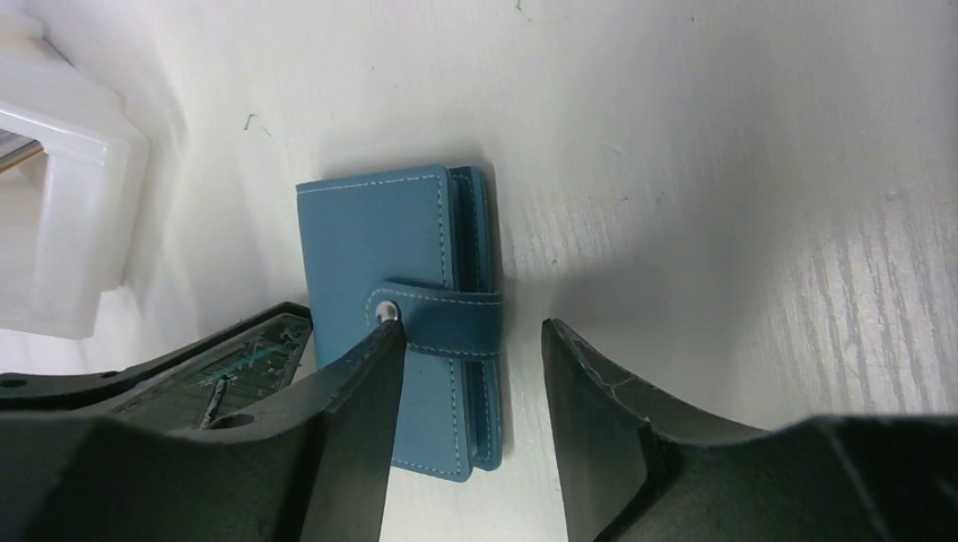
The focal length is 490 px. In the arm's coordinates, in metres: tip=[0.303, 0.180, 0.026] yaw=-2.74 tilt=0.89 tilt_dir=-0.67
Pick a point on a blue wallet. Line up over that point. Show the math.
Blue wallet: pixel (393, 226)
Spot straight below the gripper: (473, 327)
Offset right in the picture ≈ -0.030 m
Offset up in the picture ≈ 0.031 m
Picture right, in the arm's axes = (cos(yaw), sin(yaw)) = (cos(-2.74), sin(-2.74)) = (-0.920, -0.391)
Picture up, in the arm's axes = (-sin(yaw), cos(yaw)) = (0.391, -0.920)
Move = offset right × picture right + offset up × picture up = -0.030 × (-0.920, -0.391) + 0.031 × (0.391, -0.920) = (0.040, -0.017) m
Target = tip + move = (0.303, 0.180) + (0.040, -0.017) = (0.343, 0.163) m
Length of the move = √(0.040² + (-0.017)²) = 0.043 m
Lined up to begin with (within 0.02 m)? 0.043 ≥ 0.02, so no
